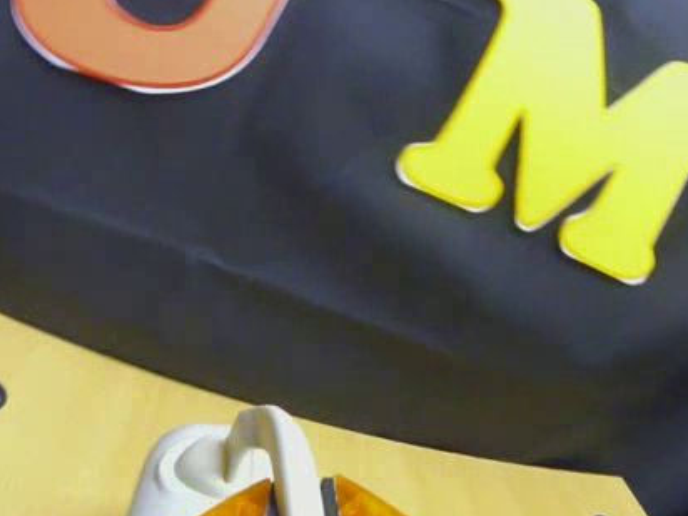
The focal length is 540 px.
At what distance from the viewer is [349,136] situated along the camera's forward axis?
452 millimetres

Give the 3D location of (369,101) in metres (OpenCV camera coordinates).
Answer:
(0.023, -0.154, 0.440)

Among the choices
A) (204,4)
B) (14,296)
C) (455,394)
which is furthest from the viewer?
(455,394)

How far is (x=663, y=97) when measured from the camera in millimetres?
456

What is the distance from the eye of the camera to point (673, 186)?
0.500 metres

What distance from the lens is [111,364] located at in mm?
520

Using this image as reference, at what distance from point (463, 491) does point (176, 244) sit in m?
0.467

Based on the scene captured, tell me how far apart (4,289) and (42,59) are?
0.277 metres

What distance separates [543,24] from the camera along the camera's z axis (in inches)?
16.48

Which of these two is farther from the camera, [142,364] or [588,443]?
[588,443]

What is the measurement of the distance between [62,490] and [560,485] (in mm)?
655

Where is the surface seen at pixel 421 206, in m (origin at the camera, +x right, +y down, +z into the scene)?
(0.072, -0.054, 0.486)

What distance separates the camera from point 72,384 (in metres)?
0.463

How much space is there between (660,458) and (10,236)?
3.280 ft

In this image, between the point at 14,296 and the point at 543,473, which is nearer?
the point at 14,296

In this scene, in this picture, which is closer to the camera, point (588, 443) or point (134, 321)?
point (134, 321)

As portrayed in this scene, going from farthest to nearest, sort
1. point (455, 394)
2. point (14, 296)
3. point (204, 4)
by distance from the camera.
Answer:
point (455, 394)
point (14, 296)
point (204, 4)

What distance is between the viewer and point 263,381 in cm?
56.0

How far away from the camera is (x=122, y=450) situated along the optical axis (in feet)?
1.384

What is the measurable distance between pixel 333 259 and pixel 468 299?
15.1cm

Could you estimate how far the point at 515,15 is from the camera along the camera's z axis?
1.356 ft

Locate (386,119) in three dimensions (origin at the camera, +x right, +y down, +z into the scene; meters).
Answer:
(0.038, -0.138, 0.448)

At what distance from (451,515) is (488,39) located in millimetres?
563
